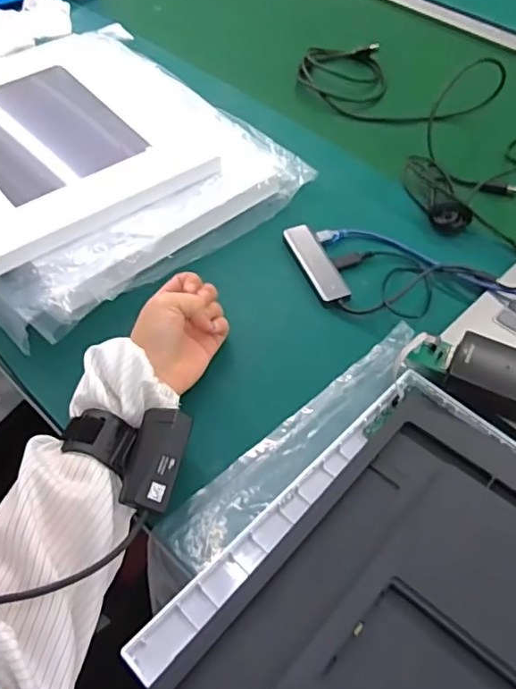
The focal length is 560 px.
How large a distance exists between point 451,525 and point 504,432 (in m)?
0.10

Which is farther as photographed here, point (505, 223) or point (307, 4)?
point (307, 4)

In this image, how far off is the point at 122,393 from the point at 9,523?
0.11m

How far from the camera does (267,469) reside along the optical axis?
43.7cm

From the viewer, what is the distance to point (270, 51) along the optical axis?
86.1cm

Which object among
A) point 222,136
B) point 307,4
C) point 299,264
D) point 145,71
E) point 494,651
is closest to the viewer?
point 494,651

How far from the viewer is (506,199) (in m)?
0.67

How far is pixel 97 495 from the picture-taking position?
36.7 centimetres

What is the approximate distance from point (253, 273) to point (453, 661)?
0.36m

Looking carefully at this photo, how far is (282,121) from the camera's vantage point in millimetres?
756

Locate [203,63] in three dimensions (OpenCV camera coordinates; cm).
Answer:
(-7.8, -39.9, 81.9)

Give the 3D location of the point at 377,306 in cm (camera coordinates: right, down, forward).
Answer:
(10.9, -3.3, 52.2)

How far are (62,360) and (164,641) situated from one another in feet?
0.84

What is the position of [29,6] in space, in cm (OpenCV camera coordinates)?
(-35.6, -52.0, 88.8)

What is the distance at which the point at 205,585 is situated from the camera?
0.38 metres

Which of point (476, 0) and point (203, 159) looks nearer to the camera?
point (203, 159)

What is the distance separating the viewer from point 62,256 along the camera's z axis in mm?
514

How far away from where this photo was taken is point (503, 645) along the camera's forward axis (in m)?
0.34

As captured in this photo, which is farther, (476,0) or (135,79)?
(476,0)

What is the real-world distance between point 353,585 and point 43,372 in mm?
322

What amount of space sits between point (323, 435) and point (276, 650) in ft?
0.54

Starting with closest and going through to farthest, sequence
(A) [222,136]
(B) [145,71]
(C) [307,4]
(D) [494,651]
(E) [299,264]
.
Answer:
(D) [494,651] → (E) [299,264] → (A) [222,136] → (B) [145,71] → (C) [307,4]

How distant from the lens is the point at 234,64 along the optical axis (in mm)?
828
